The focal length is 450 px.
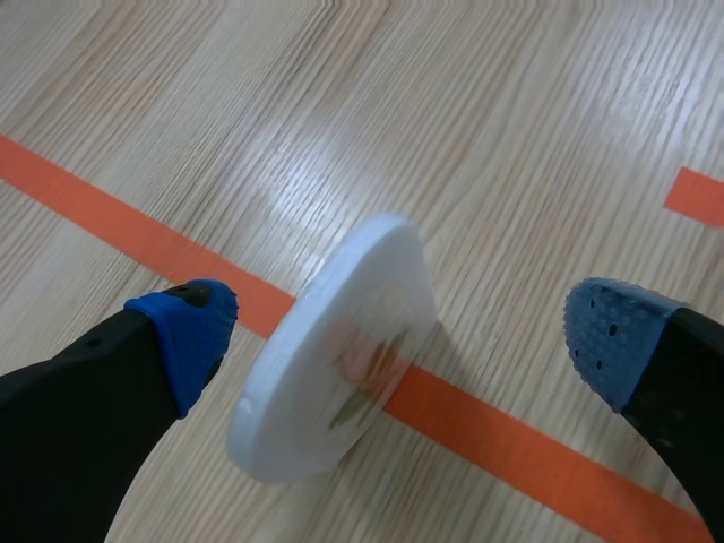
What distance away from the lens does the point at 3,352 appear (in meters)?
0.208

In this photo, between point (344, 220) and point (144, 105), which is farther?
point (144, 105)

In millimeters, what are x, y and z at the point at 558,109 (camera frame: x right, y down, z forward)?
(82, -73, 188)

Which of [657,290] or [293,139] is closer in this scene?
[657,290]

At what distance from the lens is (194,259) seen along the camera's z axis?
0.664 feet

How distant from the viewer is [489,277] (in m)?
0.174

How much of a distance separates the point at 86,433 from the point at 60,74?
0.266 meters

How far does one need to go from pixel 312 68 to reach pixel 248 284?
0.368 feet

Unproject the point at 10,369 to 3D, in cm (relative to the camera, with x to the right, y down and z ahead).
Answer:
(-16.5, 4.2, 20.4)

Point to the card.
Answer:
[341,352]

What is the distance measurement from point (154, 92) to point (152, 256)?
94 millimetres

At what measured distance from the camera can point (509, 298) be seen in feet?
0.560

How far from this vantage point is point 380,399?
160mm

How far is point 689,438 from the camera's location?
78 millimetres

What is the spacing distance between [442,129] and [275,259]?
0.093 m

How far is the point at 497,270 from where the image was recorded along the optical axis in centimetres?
17.4

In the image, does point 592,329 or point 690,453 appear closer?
point 690,453

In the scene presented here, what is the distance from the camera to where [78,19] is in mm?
262
